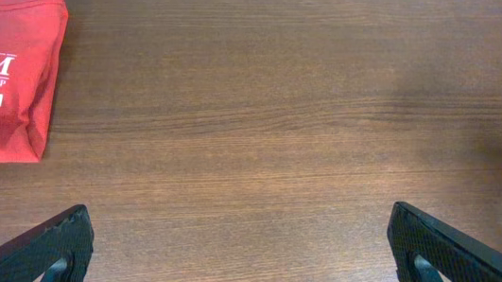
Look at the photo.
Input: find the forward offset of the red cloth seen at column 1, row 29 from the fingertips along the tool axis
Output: 31.7 cm
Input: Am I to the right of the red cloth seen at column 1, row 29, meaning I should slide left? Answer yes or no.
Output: Yes
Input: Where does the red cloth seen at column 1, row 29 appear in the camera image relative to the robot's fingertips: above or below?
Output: Above
